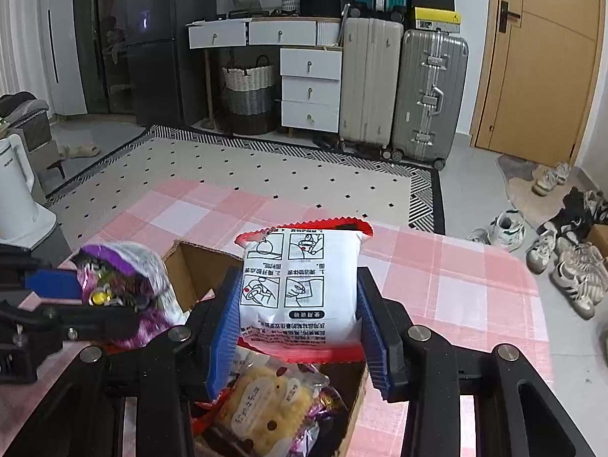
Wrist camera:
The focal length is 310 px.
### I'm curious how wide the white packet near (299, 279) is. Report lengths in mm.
Somewhere near 44 mm.

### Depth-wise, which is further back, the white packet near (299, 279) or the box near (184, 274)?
That's the box.

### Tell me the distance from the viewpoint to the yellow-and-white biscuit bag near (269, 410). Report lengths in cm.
Maybe 18.3 cm.

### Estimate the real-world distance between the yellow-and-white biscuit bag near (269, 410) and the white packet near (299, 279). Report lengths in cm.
I'd say 14.1 cm.

